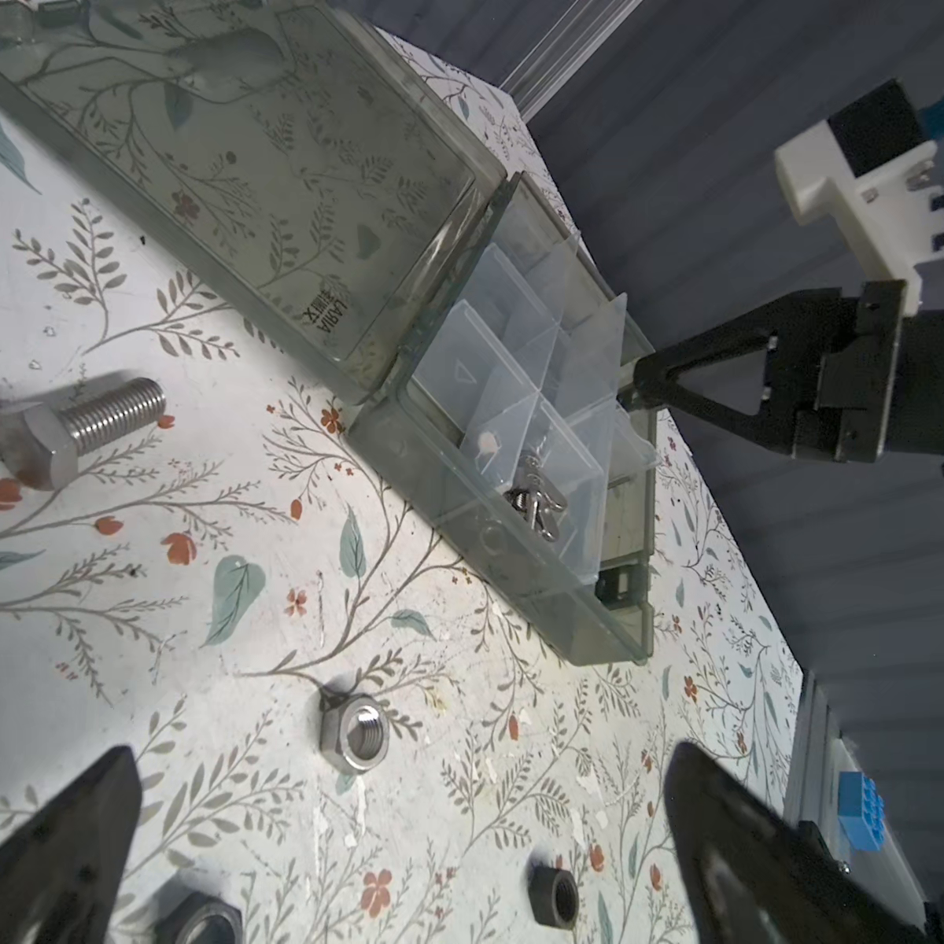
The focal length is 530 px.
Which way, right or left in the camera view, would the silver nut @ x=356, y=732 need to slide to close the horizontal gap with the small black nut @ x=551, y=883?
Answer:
right
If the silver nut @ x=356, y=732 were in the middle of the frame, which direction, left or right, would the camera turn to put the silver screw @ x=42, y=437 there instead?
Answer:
left
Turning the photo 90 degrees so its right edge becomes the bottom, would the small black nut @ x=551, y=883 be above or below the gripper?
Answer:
below
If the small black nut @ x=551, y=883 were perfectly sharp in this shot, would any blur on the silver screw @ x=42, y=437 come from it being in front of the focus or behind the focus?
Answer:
in front of the focus
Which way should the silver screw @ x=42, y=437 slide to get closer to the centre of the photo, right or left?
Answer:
right
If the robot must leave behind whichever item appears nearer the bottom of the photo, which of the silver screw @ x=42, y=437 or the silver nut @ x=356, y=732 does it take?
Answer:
the silver screw
